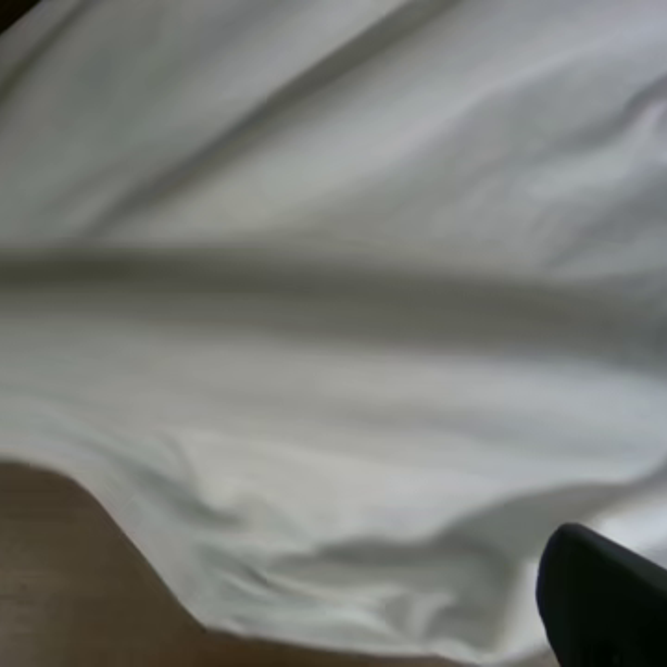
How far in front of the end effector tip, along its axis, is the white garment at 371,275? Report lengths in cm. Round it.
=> 16 cm
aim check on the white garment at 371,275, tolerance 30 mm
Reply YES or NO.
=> NO
